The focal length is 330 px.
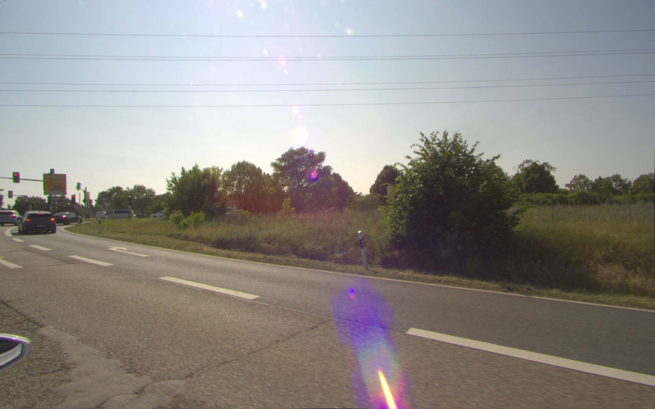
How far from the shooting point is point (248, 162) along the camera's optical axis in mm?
51815

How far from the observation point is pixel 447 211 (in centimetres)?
1035

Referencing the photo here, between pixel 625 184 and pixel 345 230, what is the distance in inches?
3267

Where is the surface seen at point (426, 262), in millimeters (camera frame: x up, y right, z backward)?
(-1512, 2990, -10152)

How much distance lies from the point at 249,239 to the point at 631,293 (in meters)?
12.7

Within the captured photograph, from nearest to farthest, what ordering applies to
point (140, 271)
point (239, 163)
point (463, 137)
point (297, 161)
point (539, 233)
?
1. point (140, 271)
2. point (539, 233)
3. point (463, 137)
4. point (297, 161)
5. point (239, 163)

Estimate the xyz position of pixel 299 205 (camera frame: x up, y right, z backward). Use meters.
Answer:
(0.80, -4.11, -48.20)

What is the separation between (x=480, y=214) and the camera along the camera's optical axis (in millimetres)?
9709

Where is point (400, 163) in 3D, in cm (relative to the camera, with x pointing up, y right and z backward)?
(163, 259, -1198)

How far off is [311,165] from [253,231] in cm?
3116

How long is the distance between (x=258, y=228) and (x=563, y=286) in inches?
487

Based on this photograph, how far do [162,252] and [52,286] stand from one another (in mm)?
6025

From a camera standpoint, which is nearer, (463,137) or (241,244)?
(463,137)

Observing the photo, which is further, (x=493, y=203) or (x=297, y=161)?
(x=297, y=161)

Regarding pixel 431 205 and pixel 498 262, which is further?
pixel 431 205

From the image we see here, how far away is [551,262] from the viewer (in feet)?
29.8

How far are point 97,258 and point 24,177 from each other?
47.0m

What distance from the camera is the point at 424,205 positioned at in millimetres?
10347

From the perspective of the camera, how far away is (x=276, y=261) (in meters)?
10.5

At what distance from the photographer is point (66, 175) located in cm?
4619

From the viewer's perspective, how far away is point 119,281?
7241 mm

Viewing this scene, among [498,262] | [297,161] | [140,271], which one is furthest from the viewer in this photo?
[297,161]

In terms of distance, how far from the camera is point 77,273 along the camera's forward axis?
811cm
